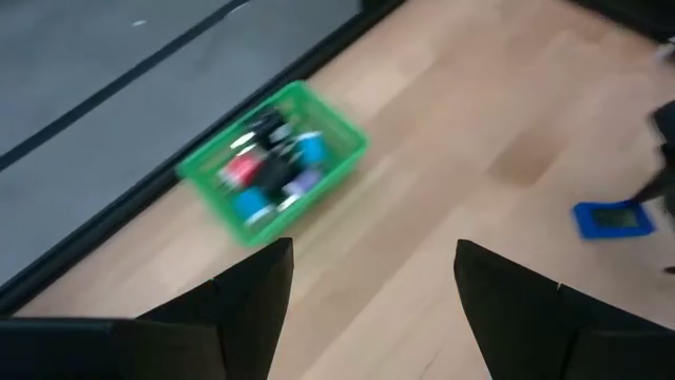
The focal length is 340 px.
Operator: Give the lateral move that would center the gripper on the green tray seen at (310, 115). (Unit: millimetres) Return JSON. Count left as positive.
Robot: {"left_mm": 44}
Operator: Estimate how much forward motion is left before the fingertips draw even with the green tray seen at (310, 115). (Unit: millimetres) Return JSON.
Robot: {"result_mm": 284}
